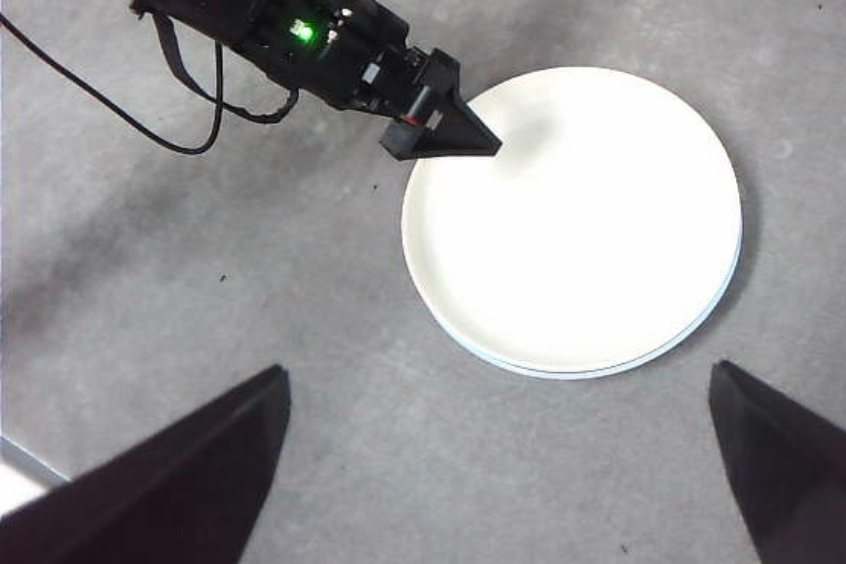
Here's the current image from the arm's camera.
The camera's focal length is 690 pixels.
sideways offset the white plate at (570, 253) vs gripper
Measure in cm.

4.4 right

